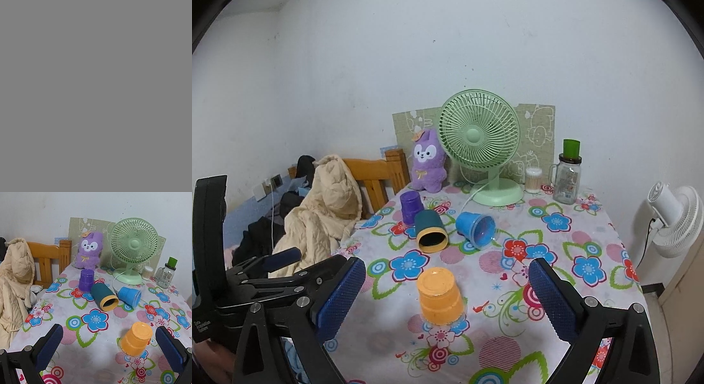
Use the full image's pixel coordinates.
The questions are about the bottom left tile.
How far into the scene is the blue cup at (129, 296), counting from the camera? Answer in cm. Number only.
39.4
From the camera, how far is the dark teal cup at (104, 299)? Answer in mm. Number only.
354
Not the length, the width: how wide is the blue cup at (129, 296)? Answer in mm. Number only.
67
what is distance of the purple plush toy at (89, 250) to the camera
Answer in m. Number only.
0.558
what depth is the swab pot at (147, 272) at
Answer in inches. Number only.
25.0
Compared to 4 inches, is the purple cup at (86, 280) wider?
No.
